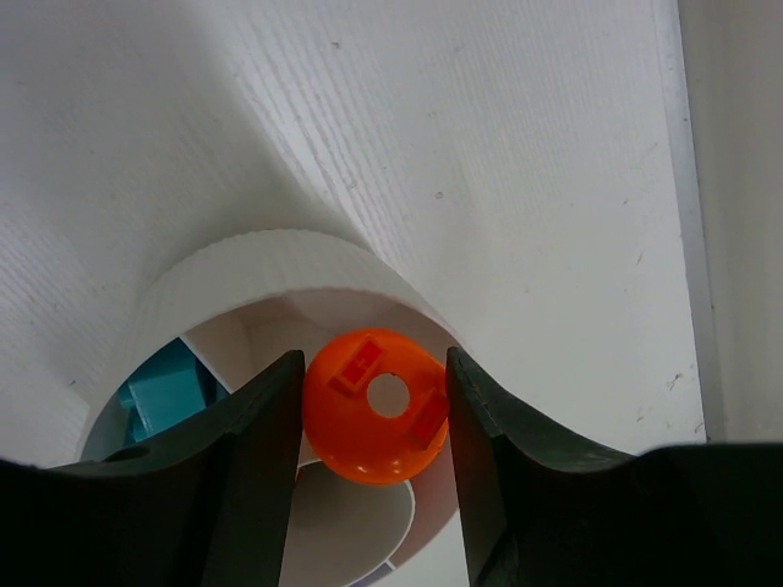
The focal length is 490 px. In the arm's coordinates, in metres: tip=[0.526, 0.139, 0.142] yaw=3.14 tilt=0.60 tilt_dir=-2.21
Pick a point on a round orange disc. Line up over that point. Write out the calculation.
Round orange disc: pixel (373, 449)
Going straight down, the gripper lands at: (377, 359)
Gap right in the image ≈ -0.010 m
Gap up in the image ≈ -0.011 m
Image right, in the arm's axes = (cos(yaw), sin(yaw)) = (cos(3.14), sin(3.14)) = (-1.000, 0.002)
Image up, in the arm's axes = (-sin(yaw), cos(yaw)) = (-0.002, -1.000)
Move = gap right * image right + gap up * image up = -0.010 * (-1.000, 0.002) + (-0.011) * (-0.002, -1.000) = (0.010, 0.011) m
New position = tip + move = (0.526, 0.139) + (0.010, 0.011) = (0.536, 0.150) m
Length of the move = sqrt(0.010^2 + 0.011^2) = 0.015 m
Lined up to begin with (within 0.02 m)? 0.015 < 0.02, so yes
